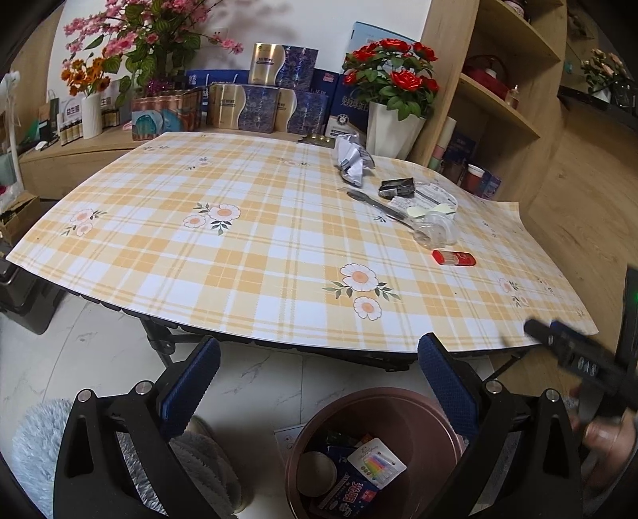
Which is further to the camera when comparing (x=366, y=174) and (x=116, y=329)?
(x=116, y=329)

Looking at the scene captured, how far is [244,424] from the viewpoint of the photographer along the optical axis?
49.5 centimetres

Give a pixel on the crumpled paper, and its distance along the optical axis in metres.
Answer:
(353,160), 0.397 metres

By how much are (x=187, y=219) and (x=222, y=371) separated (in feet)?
1.618

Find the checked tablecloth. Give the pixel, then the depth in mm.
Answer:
[255, 248], 239 mm

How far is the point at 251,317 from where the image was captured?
0.584ft

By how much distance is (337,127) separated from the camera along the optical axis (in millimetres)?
808

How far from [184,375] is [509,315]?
0.356 m

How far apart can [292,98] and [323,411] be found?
33.87 inches

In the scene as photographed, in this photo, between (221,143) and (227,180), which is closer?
(227,180)

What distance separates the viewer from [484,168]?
0.829 meters

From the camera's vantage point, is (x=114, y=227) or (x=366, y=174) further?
(x=366, y=174)

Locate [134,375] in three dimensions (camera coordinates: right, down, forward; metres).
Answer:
(-0.501, 0.301, 0.486)

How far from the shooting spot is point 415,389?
663mm

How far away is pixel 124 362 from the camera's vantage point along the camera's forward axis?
49.7 centimetres

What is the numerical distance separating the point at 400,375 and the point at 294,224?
640mm

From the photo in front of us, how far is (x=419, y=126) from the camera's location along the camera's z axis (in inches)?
23.21

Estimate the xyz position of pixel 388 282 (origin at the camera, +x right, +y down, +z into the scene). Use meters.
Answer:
(0.073, 0.017, 0.245)

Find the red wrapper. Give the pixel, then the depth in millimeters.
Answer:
(453, 258), 304 millimeters

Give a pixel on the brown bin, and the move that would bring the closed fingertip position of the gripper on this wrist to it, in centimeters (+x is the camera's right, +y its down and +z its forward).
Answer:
(383, 403), offset (10.1, 17.5, 19.1)

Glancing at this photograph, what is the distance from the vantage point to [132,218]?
0.228m
